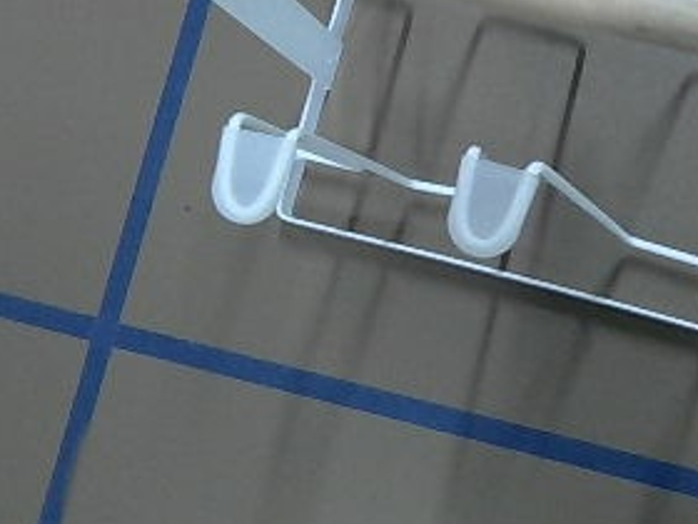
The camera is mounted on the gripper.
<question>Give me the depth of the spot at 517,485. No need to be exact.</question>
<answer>17 inches</answer>
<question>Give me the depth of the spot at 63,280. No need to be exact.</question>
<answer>20 inches</answer>
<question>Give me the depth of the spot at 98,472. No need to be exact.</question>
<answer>19 inches</answer>
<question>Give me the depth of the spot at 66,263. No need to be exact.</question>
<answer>20 inches</answer>
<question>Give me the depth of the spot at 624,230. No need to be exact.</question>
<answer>16 inches</answer>
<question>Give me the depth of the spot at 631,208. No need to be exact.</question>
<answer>17 inches</answer>
